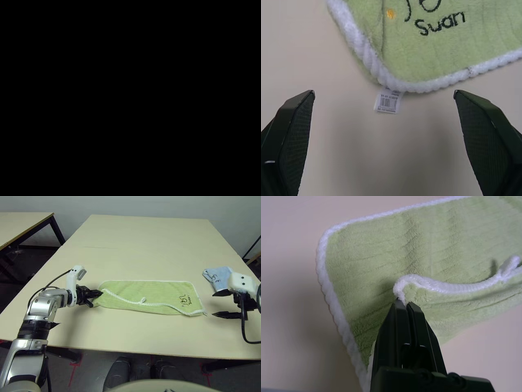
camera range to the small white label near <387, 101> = 20.7 cm
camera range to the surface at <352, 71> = 20.2 cm
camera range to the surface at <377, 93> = 20.6 cm
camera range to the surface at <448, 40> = 20.9 cm
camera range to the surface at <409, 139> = 21.5 cm
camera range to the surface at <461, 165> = 22.7 cm
